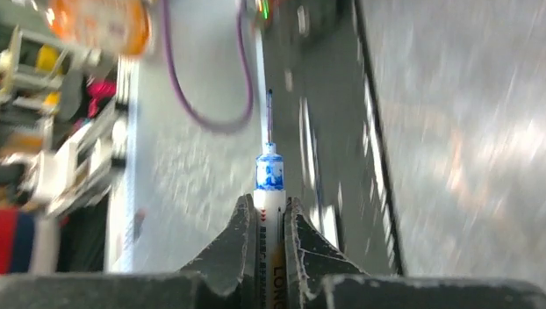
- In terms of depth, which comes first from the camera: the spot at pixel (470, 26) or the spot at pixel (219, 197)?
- The spot at pixel (470, 26).
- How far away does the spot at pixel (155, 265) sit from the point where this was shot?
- 521 mm.
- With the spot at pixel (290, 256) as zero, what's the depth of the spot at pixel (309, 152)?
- 229 mm.
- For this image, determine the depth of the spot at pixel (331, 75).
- 314 mm.
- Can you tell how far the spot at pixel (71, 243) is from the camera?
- 919 mm.
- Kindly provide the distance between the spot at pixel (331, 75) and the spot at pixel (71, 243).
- 856 mm.
